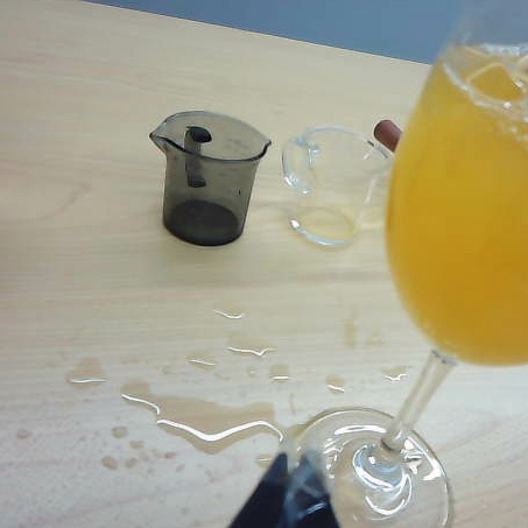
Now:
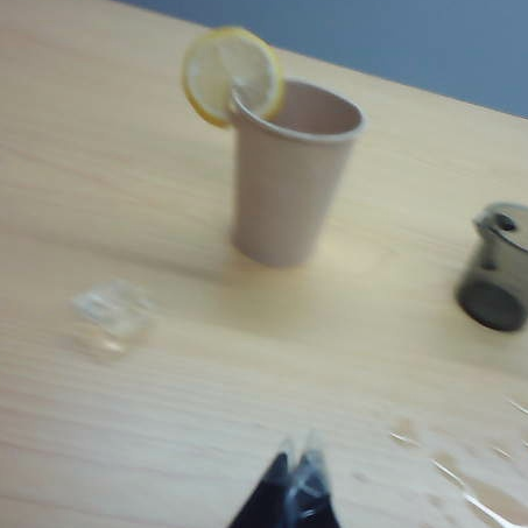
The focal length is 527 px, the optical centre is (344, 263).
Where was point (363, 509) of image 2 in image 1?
[27, 466]
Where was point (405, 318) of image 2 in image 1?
[96, 255]
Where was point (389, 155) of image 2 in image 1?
[89, 83]
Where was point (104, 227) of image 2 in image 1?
out of view
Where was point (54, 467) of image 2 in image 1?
out of view
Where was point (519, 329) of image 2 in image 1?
[234, 240]
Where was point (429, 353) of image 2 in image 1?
[125, 285]
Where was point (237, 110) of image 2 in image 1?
out of view
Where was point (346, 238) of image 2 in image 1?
[23, 181]
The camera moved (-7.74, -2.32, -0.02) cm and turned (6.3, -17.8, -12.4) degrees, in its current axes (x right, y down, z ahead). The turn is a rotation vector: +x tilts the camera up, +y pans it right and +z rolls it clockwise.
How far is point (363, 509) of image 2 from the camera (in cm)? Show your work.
Match in image 1: (27, 466)
Lens distortion: small
With the camera's turn undone = (27, 466) rotated by (-6.3, 17.8, 12.4) degrees = (175, 452)
Disparity in x = 175 − 363 = -188 px
Pixels from centre = 175 − 344 = -169 px
Depth = (focal length × move right − pixels from centre × move ahead) / disparity = (527 × (-7.74) − (-169) × (-0.02)) / (-188) = (-4078.98 − 3.38) / (-188) = -4082.36 / (-188) = 21.7 cm
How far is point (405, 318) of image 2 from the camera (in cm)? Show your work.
Match in image 1: (96, 255)
Lens distortion: small
With the camera's turn undone = (96, 255) rotated by (-6.3, 17.8, 12.4) degrees = (275, 279)
Disparity in x = 275 − 405 = -130 px
Pixels from centre = 275 − 344 = -69 px
Depth = (focal length × move right − pixels from centre × move ahead) / disparity = (527 × (-7.74) − (-69) × (-0.02)) / (-130) = (-4078.98 − 1.38) / (-130) = -4080.36 / (-130) = 31.4 cm
